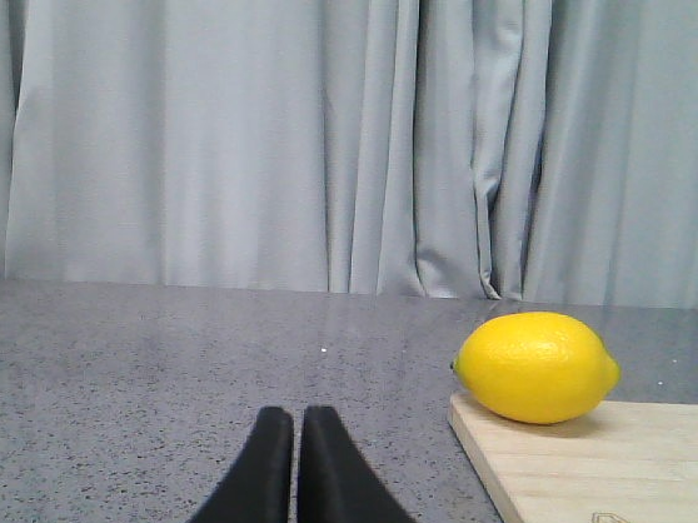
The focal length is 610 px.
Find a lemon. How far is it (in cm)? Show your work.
Pixel: (538, 368)
Edges: (493, 410), (580, 322)
Size in the image = √((580 − 493)² + (410 − 322)²) = 124 px
True size ≈ 7.2 cm
Distance = focal length × true size / size in the image = 610 × 7.2 / 124 = 35.4 cm
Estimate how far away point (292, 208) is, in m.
0.707
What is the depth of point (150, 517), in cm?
29.9
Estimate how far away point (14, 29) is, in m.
0.657
